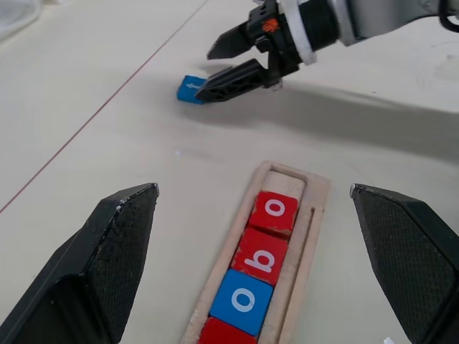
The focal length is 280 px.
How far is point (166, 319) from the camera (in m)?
0.173
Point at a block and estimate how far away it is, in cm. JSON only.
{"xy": [241, 301], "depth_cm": 17.0}
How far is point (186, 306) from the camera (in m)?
0.177
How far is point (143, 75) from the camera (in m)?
0.316
